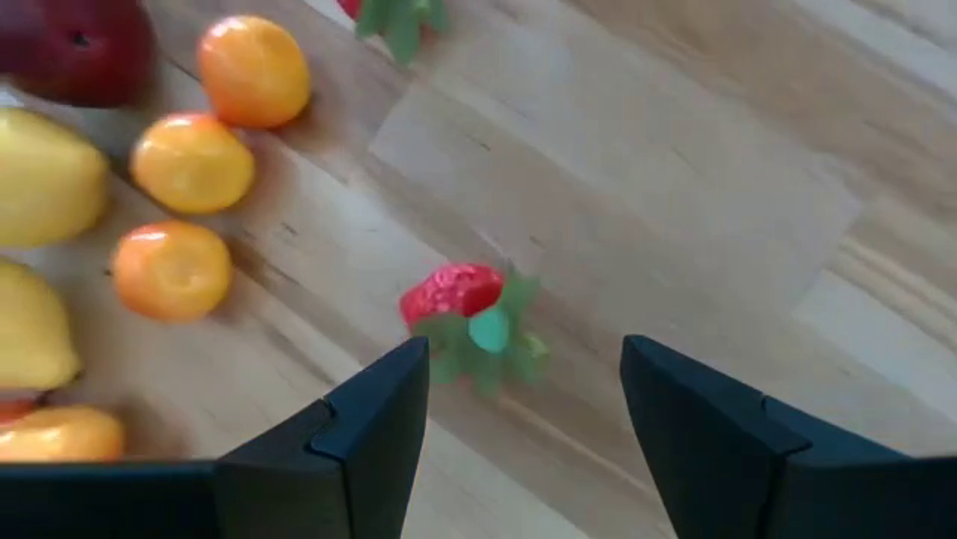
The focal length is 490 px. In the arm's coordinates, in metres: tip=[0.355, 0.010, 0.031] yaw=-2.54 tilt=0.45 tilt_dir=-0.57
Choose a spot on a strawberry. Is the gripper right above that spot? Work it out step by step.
Strawberry: at (453, 294)
Spot straight below the gripper: (549, 338)
Offset right in the image ≈ -0.026 m
Offset up in the image ≈ 0.014 m
Image right, in the arm's axes = (cos(yaw), sin(yaw)) = (cos(-2.54), sin(-2.54)) = (-0.824, -0.566)
Image up, in the arm's axes = (-sin(yaw), cos(yaw)) = (0.566, -0.824)
Move = offset right × image right + offset up × image up = -0.026 × (-0.824, -0.566) + 0.014 × (0.566, -0.824) = (0.029, 0.003) m
Goal = tip + move = (0.355, 0.010) + (0.029, 0.003) = (0.384, 0.013) m
Distance to move = √(0.029² + 0.003²) = 0.029 m
Lined up (within 0.02 m)? 0.029 ≥ 0.02, so no
